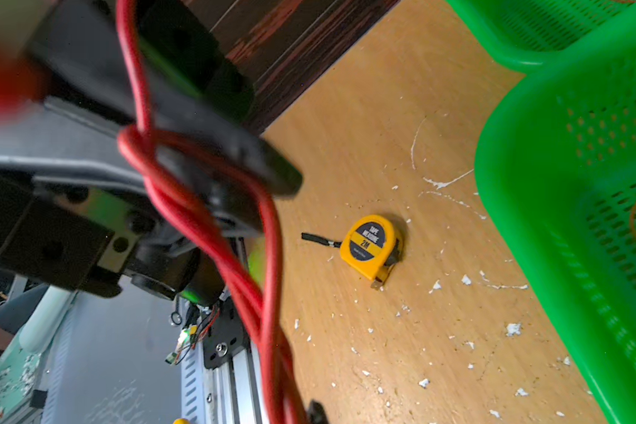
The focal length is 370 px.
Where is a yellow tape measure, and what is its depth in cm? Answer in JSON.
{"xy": [371, 250], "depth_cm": 37.0}
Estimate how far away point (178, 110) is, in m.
0.075
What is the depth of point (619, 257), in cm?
25.2
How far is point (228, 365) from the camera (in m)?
0.450
